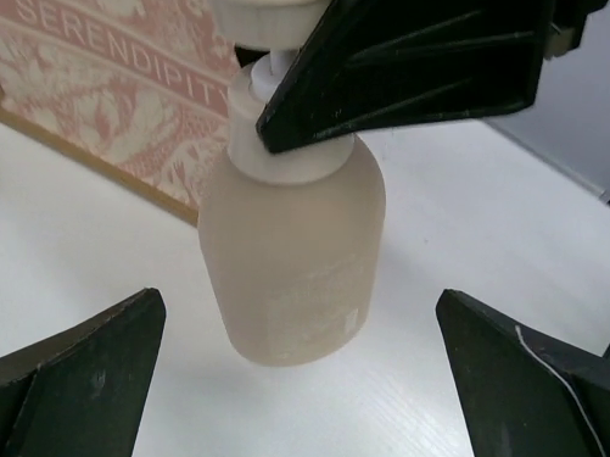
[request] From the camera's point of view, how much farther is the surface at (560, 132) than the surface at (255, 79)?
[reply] 19.2 in
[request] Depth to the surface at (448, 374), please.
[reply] 15.2 in
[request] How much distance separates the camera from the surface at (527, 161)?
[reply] 24.2 in
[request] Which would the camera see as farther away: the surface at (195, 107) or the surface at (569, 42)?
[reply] The surface at (195, 107)
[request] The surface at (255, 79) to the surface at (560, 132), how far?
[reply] 24.3 in
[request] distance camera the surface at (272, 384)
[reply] 13.9 in
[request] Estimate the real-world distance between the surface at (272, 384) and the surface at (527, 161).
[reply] 18.0 in
